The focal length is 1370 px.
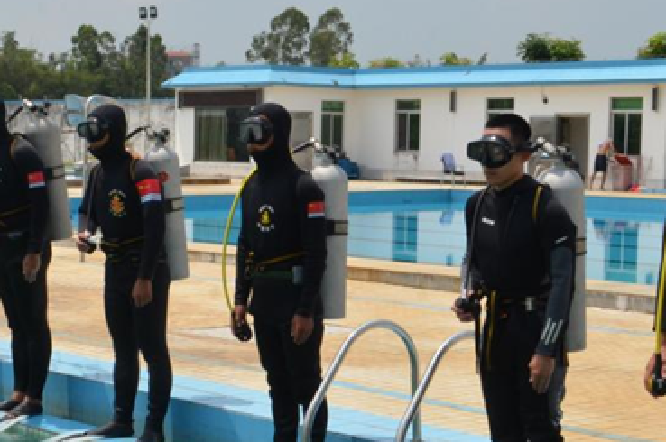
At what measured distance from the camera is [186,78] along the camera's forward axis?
41.4m

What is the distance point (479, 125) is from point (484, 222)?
3397 cm

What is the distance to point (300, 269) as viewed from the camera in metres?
6.30

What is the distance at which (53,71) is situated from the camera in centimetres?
7750

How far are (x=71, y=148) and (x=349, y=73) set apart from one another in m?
8.77

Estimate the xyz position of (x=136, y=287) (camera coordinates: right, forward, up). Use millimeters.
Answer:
(-1015, 7019, -345)

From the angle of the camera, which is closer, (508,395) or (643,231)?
(508,395)

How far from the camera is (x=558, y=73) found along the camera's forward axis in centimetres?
3675

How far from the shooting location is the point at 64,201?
7811 mm

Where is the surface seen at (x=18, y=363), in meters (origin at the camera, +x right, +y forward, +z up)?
(-1.90, 8.13, -0.86)

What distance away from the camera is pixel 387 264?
14958 millimetres

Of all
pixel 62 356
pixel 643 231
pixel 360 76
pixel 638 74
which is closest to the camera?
pixel 62 356

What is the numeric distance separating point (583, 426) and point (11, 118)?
12.2 ft

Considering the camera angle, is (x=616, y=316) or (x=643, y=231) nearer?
(x=616, y=316)

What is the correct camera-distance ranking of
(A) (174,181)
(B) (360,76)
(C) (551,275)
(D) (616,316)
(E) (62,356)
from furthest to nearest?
1. (B) (360,76)
2. (D) (616,316)
3. (E) (62,356)
4. (A) (174,181)
5. (C) (551,275)

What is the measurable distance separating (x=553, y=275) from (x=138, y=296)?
2.51 metres

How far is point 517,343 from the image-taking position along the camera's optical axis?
5.42 m

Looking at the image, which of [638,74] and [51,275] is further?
[638,74]

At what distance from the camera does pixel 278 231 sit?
20.7ft

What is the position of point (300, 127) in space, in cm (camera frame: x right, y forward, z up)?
(-97, 4046, 275)

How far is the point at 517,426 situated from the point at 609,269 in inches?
504

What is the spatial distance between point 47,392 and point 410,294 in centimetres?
607

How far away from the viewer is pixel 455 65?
3966cm
